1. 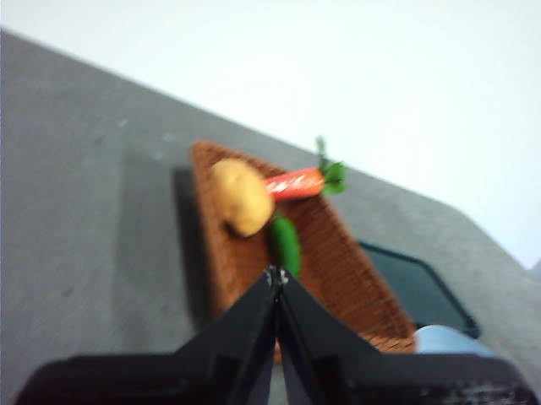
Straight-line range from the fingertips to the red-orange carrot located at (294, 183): 0.372m.
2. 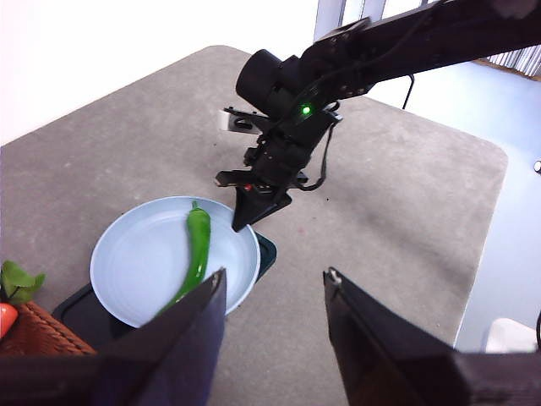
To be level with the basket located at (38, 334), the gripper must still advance 0.212m.
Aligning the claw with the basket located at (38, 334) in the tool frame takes 0.247m to the left and 0.196m down.
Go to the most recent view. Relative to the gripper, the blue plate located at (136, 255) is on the left.
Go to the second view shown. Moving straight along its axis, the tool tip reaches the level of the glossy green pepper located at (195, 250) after 0.342m.
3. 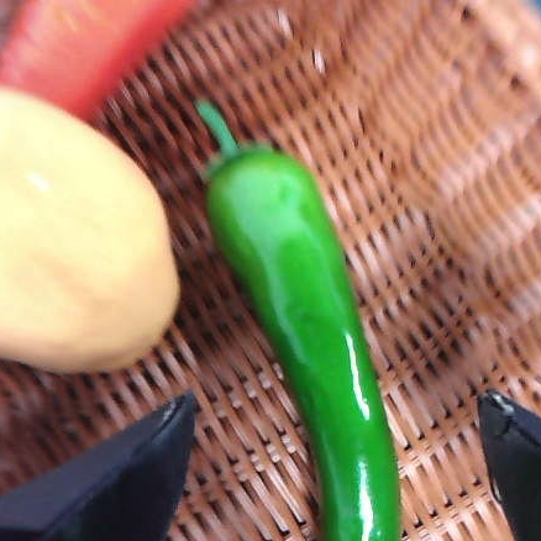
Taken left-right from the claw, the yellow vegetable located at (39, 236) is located 0.066m to the left.
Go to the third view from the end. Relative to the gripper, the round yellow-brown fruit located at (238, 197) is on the left.
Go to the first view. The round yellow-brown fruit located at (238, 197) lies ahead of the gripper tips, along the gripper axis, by 0.268m.
